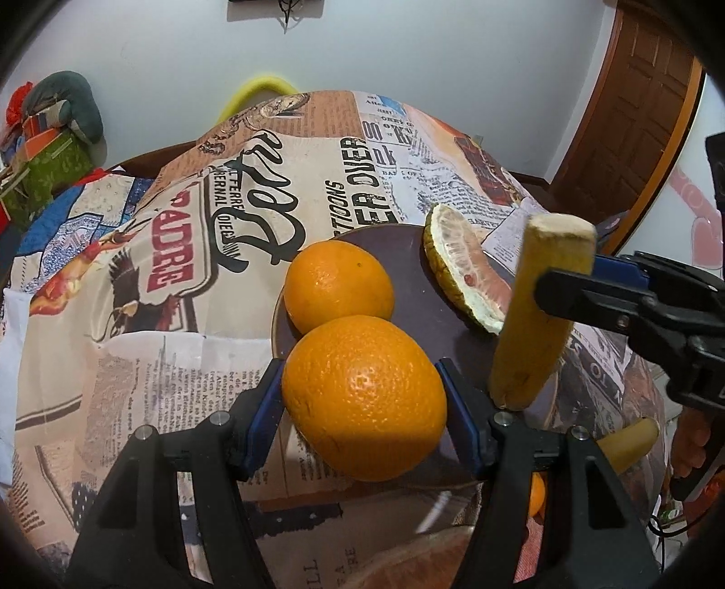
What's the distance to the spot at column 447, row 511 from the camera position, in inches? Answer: It's roughly 4.3 inches from the lens.
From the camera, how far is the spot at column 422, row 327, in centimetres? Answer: That's 18.4 centimetres.
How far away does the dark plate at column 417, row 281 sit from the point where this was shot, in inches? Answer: Close to 8.1 inches.
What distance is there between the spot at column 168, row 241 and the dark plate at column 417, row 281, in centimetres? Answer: Close to 20.9 centimetres.
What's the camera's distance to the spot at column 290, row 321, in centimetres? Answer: It's roughly 15.7 centimetres from the lens.
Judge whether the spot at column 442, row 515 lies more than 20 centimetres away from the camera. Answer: no
